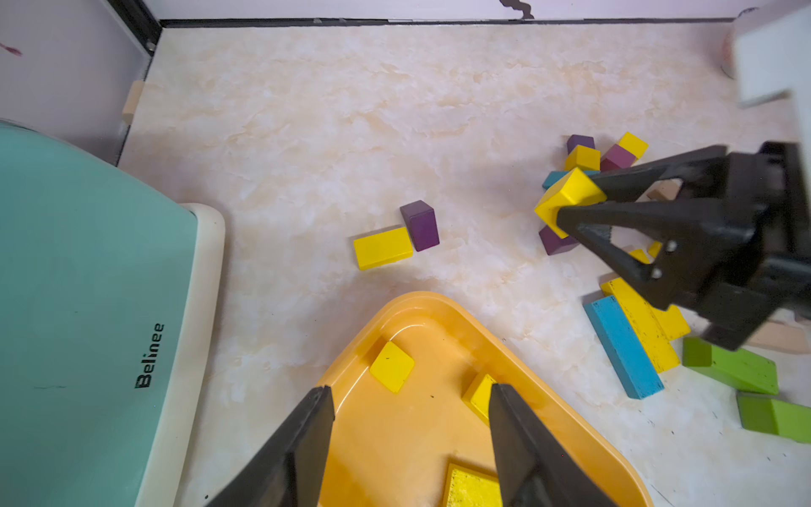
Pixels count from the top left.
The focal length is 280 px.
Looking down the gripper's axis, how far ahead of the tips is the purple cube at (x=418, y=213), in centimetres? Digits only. 22.4
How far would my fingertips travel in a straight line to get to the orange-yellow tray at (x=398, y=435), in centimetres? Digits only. 19.2
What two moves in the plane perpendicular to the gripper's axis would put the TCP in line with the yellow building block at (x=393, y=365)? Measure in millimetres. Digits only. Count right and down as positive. [-14, 112]
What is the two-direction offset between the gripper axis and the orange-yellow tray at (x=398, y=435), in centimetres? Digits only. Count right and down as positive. [-0.9, 16.9]
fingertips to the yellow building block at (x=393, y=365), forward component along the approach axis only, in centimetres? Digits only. 11.2
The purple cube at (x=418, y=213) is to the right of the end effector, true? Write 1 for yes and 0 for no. 1
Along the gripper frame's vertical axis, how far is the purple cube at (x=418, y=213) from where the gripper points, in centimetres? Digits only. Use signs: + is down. 2.4
